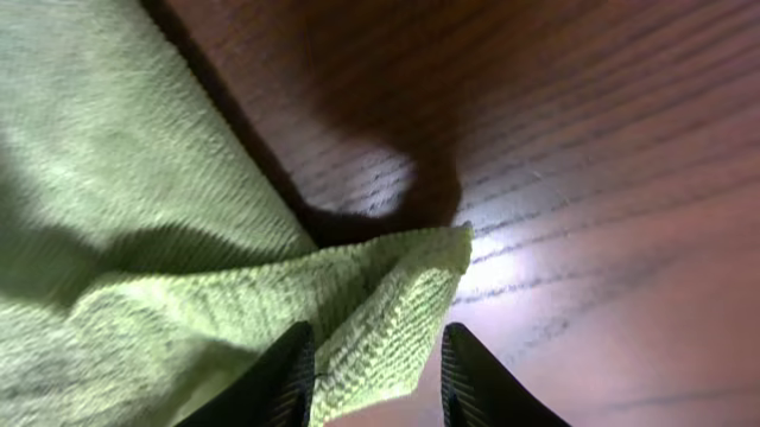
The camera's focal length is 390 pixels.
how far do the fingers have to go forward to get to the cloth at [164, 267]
26 mm.

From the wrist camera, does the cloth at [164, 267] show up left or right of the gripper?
For the cloth at [164, 267], it's left.

